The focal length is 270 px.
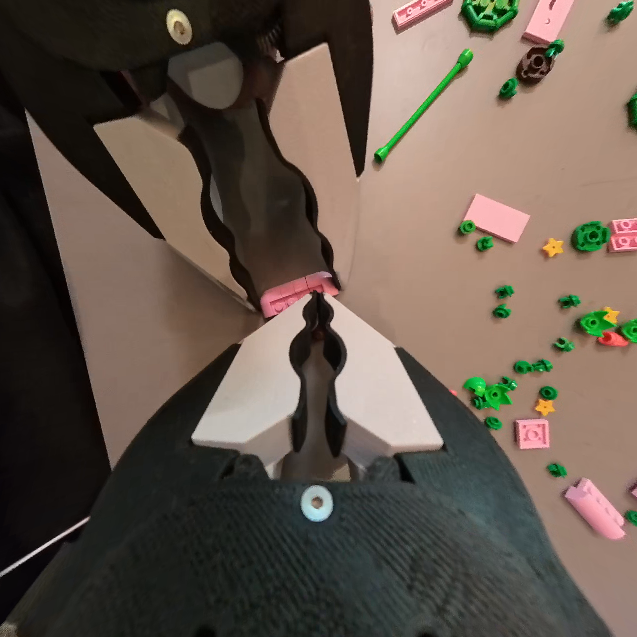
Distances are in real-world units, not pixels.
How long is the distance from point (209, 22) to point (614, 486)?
0.285m

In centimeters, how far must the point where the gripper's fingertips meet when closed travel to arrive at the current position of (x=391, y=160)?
8.7

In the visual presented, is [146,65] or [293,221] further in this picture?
[293,221]

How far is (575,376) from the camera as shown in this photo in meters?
0.156

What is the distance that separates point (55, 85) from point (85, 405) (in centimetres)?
17.9

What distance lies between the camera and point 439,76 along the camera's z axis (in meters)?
0.147

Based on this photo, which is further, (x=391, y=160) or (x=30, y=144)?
(x=30, y=144)

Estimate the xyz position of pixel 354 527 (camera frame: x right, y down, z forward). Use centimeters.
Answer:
(0.6, 3.6, 4.7)

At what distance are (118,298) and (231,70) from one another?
144 mm

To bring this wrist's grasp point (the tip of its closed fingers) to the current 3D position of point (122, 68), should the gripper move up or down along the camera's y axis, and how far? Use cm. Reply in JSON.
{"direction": "up", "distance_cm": 5.1}

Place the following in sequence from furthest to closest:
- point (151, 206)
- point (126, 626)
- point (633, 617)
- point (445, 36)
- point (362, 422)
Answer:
point (633, 617), point (445, 36), point (151, 206), point (362, 422), point (126, 626)

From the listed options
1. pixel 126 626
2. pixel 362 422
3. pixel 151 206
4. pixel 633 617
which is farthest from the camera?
pixel 633 617

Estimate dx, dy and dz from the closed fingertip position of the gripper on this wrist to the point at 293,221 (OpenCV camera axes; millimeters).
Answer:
(-15, -44, 7)

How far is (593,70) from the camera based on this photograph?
14.1cm

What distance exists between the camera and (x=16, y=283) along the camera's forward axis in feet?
0.495

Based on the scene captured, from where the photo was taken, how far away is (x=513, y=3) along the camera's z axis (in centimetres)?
13.8

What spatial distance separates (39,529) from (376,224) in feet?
0.923

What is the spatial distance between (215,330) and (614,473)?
0.841ft

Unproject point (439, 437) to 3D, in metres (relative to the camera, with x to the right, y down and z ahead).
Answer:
(0.030, 0.029, 0.065)

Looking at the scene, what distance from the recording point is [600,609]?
6.59 inches

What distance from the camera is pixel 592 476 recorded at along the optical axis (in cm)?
16.1

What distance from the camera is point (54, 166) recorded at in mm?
165

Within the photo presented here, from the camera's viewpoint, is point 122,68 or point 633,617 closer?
point 122,68

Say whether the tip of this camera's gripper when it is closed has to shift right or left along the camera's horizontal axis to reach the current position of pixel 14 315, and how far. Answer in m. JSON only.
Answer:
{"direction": "left", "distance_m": 0.170}

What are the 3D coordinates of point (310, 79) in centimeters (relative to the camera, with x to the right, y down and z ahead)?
(-0.2, -7.3, 8.2)

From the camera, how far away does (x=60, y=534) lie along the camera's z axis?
178mm

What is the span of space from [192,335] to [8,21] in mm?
134
